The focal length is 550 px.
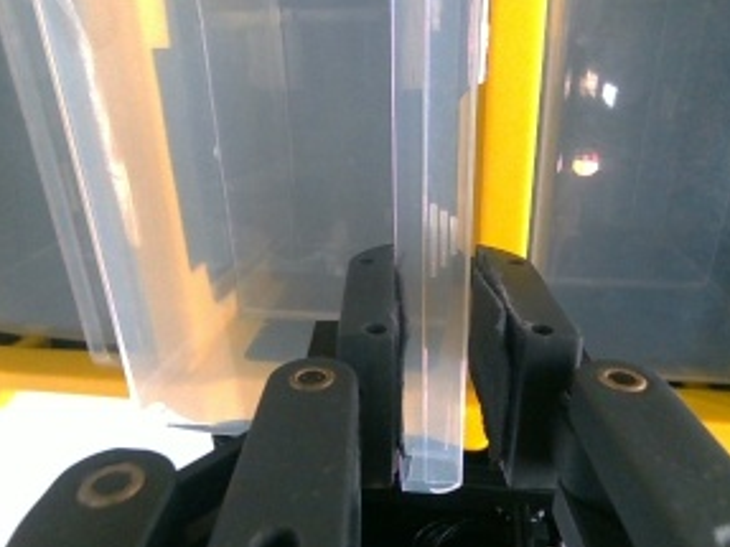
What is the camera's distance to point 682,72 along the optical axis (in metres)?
0.12

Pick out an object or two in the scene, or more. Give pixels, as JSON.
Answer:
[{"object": "clear drawer", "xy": [431, 230]}]

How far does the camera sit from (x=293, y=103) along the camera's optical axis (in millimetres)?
120

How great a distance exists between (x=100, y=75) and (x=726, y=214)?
0.14 metres

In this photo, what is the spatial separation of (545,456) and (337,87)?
8.1cm

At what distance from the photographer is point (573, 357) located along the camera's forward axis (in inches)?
2.92

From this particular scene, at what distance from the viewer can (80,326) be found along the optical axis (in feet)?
0.57

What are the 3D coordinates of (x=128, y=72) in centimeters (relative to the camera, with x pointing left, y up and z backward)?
(4.8, 4.1, -11.5)

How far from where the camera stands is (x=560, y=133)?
13.1cm

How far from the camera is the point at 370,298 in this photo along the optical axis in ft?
0.28

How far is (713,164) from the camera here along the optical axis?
128mm

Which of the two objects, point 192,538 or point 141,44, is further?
point 141,44

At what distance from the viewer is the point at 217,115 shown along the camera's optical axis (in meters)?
0.13

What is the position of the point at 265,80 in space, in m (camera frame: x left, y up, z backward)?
(0.021, 0.041, -0.118)

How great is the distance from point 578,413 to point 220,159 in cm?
9.9

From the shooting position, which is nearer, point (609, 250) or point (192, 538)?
point (192, 538)

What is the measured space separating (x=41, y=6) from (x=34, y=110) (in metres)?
0.02

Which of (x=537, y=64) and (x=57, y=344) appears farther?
(x=57, y=344)
